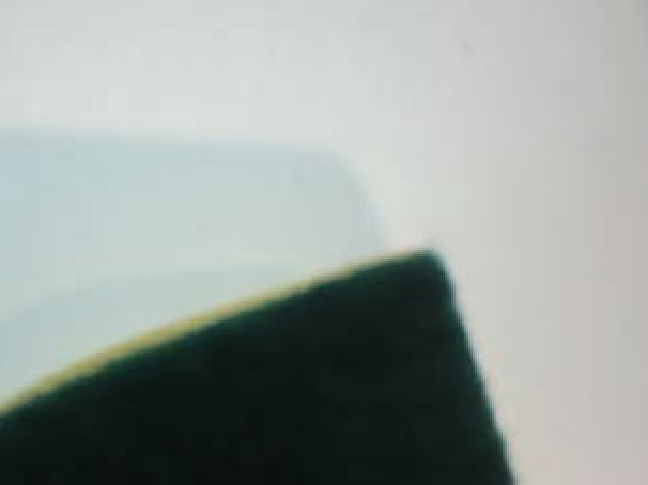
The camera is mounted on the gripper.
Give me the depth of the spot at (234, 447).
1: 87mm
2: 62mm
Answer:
1: 87mm
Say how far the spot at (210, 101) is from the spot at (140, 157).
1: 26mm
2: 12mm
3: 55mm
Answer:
2: 12mm
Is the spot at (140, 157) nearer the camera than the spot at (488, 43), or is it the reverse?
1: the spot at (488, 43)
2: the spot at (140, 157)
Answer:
2: the spot at (140, 157)
